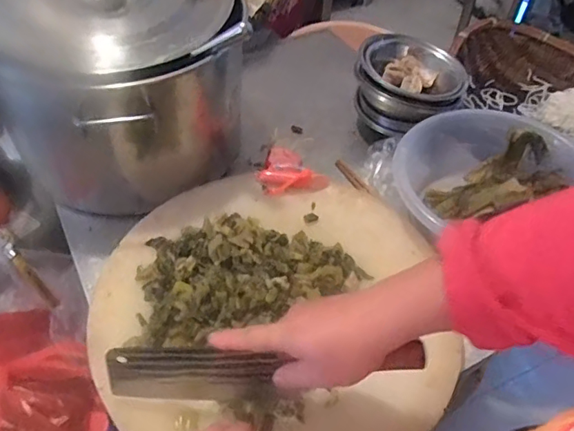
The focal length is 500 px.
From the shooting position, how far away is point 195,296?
540 millimetres

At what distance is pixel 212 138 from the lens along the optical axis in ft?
2.439

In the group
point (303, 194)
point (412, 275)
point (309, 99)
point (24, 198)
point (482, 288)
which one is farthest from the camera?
point (24, 198)

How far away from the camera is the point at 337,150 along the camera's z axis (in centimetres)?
80.4

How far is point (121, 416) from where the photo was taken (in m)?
0.478

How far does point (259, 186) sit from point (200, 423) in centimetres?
32.0

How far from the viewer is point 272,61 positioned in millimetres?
913

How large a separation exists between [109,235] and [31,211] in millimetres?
497

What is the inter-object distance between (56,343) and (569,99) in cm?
106.6

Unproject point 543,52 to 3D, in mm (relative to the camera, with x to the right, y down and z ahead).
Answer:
(565, -357, 1102)

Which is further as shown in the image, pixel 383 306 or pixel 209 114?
pixel 209 114

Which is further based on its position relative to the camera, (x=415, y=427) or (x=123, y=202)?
(x=123, y=202)

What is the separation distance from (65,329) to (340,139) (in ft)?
1.797

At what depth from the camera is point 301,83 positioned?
90.8 centimetres

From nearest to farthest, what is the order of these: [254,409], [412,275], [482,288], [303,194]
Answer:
[482,288]
[412,275]
[254,409]
[303,194]

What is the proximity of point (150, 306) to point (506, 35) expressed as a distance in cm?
96.3

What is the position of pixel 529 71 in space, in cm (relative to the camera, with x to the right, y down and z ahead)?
(54.0, -32.0, 111.5)

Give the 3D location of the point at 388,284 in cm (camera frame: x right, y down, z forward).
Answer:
(7.6, 5.2, 37.7)

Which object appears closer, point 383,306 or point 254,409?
point 383,306

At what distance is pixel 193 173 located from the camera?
0.725m

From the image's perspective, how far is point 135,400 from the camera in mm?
484

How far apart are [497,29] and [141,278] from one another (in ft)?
3.036

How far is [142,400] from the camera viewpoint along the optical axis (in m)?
0.483
